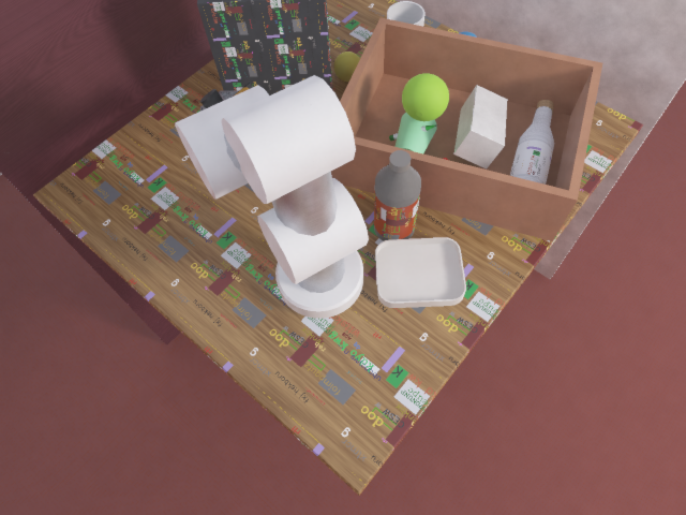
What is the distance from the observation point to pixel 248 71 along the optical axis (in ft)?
3.010

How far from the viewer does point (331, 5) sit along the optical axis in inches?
47.40

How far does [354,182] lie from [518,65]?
0.365 m

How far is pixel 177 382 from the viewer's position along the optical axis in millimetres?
1720

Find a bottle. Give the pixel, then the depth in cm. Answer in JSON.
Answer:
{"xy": [535, 146], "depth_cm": 91.2}

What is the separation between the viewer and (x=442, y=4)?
4.384ft

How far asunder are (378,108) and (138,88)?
0.495 meters

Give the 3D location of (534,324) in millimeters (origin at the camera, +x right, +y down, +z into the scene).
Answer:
(630, 221, 1769)

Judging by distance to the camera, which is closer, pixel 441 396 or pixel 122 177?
pixel 122 177

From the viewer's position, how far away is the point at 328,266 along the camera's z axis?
29.94 inches

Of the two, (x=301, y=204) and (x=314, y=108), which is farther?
(x=301, y=204)

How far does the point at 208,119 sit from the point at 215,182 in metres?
0.076

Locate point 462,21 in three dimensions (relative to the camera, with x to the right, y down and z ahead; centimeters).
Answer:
(29.6, -58.3, 133.1)

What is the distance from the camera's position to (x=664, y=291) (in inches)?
71.20

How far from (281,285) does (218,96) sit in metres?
0.361

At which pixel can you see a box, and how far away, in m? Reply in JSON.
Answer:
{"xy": [481, 127], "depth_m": 0.895}

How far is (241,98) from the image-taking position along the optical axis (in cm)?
66.3

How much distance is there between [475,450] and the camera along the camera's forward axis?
5.211ft

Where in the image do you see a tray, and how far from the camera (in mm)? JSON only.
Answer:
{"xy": [419, 273], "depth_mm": 872}

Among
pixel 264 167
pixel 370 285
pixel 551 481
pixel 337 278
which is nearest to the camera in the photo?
pixel 264 167
